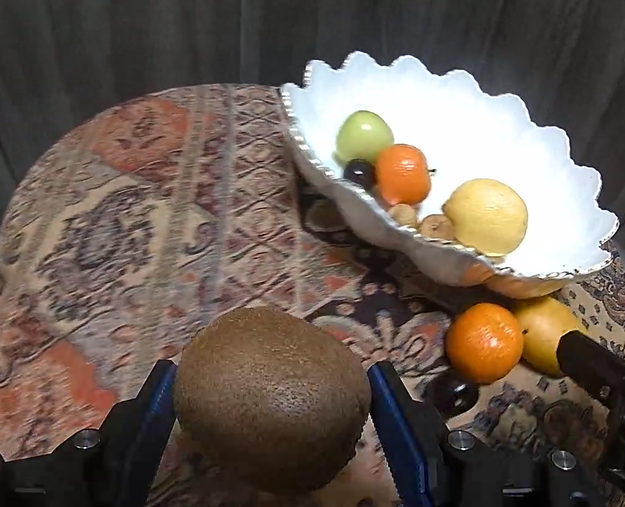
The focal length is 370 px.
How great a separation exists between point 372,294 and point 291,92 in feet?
0.509

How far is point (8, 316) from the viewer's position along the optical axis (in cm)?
17.1

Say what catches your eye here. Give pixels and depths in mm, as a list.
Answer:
- loose orange (483,341): 183 mm
- brown kiwi (271,398): 88 mm
- small dark fruit (456,396): 171 mm
- green apple (364,136): 269 mm
- patterned tablecloth (132,248): 222 mm
- lemon (488,216): 228 mm

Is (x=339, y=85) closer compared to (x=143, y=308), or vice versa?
(x=143, y=308)

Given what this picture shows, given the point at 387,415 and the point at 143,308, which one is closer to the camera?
the point at 387,415

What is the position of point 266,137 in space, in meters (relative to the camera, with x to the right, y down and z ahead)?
(-0.040, -0.105, 0.325)

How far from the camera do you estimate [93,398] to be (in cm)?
15.5

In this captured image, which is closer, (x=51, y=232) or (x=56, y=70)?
(x=51, y=232)

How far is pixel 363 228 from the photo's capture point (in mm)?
205

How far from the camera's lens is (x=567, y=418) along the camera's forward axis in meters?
0.184

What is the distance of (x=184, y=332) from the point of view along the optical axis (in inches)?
7.53

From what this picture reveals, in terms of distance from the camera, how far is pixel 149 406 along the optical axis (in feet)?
0.263

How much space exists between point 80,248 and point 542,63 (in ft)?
2.159

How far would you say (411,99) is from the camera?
13.94 inches

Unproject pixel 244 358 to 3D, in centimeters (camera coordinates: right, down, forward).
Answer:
(-1.8, 2.8, 9.4)

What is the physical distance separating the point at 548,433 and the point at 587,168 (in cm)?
23.7

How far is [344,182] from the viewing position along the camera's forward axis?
190 millimetres

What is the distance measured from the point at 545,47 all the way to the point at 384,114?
373 millimetres
